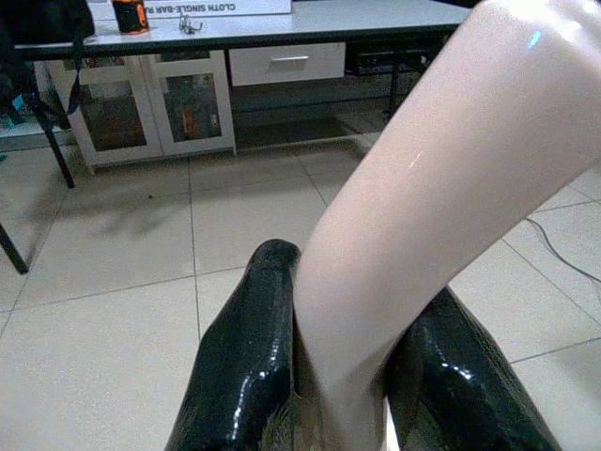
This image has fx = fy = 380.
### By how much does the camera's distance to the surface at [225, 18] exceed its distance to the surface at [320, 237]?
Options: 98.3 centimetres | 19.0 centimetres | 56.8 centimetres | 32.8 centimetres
98.3 centimetres

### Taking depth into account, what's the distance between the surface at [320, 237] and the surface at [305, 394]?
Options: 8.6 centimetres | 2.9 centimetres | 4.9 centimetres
2.9 centimetres

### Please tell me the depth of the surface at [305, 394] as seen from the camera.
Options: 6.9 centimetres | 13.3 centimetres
6.9 centimetres

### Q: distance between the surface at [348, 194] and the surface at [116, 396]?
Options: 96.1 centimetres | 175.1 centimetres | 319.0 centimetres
96.1 centimetres

